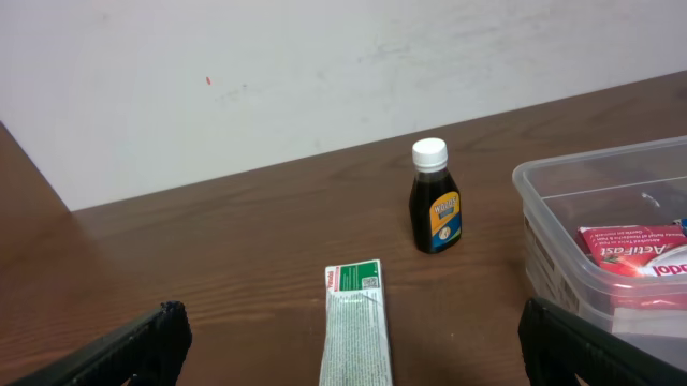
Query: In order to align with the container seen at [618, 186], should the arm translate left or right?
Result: Confirmed: right.
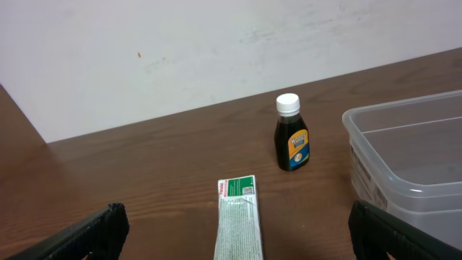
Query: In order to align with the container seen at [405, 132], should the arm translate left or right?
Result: Confirmed: right.
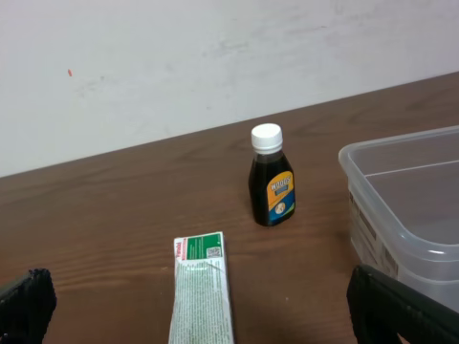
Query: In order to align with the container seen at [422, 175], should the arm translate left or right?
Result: Confirmed: right.
